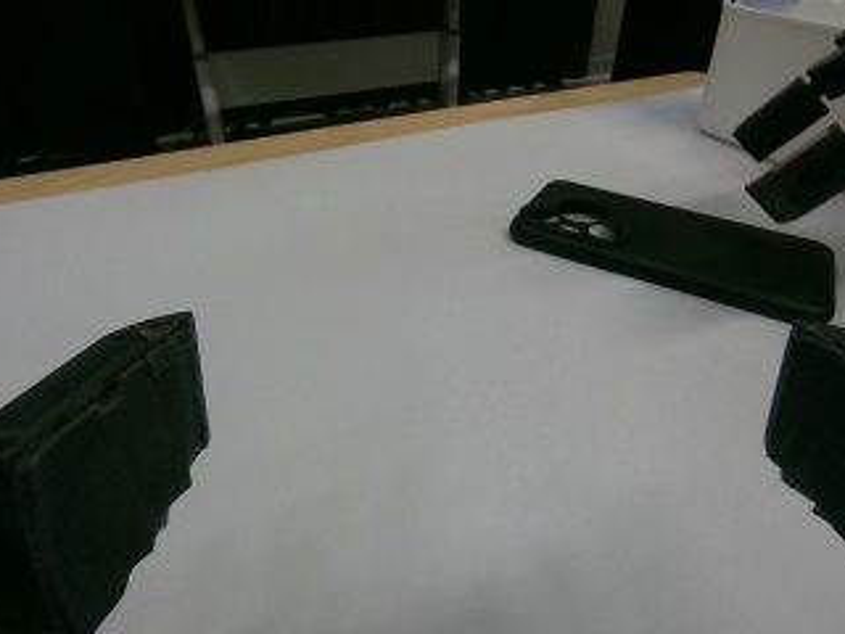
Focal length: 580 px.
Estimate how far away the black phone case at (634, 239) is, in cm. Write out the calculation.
True size ≈ 16.1 cm
Endpoints: (520, 211), (833, 289)
Apparent size = √((833 − 520)² + (289 − 211)²) = 323 px
Distance from the camera = focal length × true size / apparent size = 580 × 16.1 / 323 = 28.9 cm
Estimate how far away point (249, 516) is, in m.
0.184
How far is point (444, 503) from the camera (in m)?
0.189
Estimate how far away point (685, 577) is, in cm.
17.1
